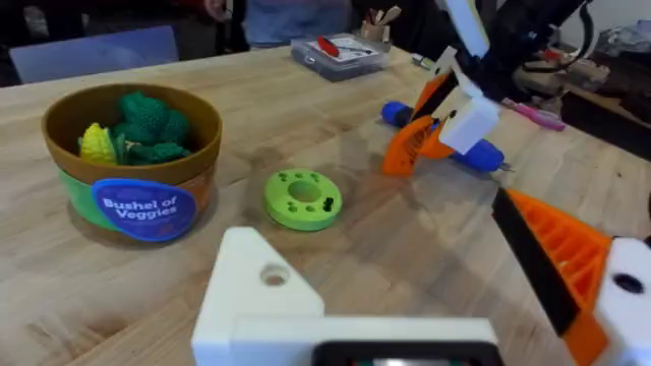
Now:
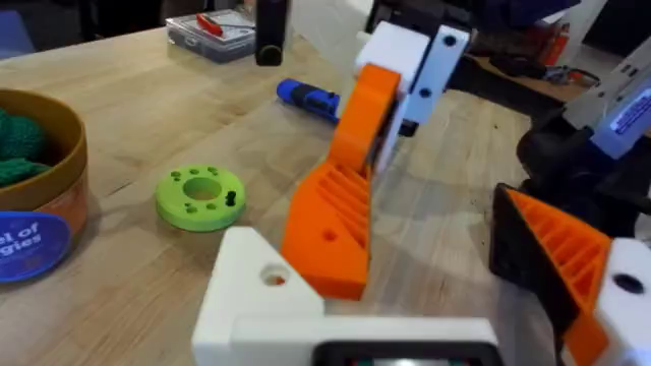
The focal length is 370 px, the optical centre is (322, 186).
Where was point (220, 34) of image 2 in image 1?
[336, 54]
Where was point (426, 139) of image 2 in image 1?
[532, 177]
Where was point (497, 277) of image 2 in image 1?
hidden
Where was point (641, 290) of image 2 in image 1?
on the gripper
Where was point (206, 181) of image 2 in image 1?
[309, 185]
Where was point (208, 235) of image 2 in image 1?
[303, 233]
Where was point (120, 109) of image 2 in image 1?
[244, 113]
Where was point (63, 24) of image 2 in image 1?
[202, 39]
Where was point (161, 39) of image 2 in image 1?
[284, 56]
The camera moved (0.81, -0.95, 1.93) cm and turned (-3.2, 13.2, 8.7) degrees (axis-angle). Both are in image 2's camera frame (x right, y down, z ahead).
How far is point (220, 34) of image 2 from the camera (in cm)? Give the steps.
Match in image 1: (336, 54)
Lens distortion: small
Without the rotation = (336, 54) rotated by (3.2, -13.2, -8.7) degrees = (227, 33)
Disparity in x = 227 - 220 = 7 px, too small to triangulate
Depth by eye ≈ 69.1 cm
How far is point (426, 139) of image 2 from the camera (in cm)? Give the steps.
Match in image 1: (532, 177)
Lens distortion: small
Without the rotation = (532, 177) rotated by (3.2, -13.2, -8.7) degrees = (427, 135)
Disparity in y = 135 - 139 = -4 px, too small to triangulate
Depth by eye ≈ 64.7 cm
